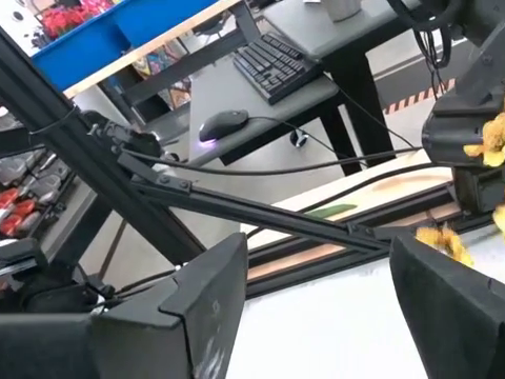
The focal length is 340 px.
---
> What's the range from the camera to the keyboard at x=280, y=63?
0.8 m
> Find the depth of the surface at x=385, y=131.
0.7 m
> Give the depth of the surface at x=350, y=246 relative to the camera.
0.4 m
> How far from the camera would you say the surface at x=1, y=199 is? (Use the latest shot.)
2.9 m
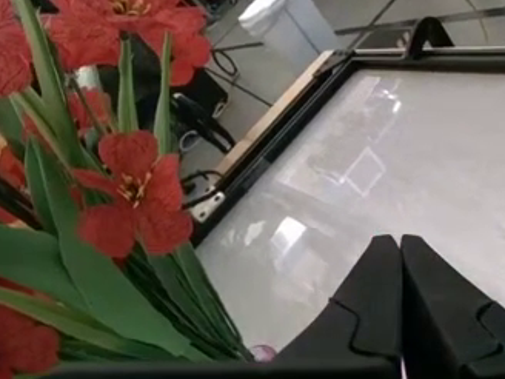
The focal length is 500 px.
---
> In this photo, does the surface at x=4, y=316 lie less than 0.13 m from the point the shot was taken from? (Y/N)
N
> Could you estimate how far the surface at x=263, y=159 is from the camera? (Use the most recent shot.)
0.8 m
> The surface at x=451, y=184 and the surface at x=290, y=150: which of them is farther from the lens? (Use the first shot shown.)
The surface at x=290, y=150
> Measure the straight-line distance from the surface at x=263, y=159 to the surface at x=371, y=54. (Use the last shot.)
0.2 m
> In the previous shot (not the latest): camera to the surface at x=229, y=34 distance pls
2.5 m
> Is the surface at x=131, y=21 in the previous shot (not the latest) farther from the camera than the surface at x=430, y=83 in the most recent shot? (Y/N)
Y
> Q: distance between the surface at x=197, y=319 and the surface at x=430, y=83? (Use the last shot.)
0.5 m
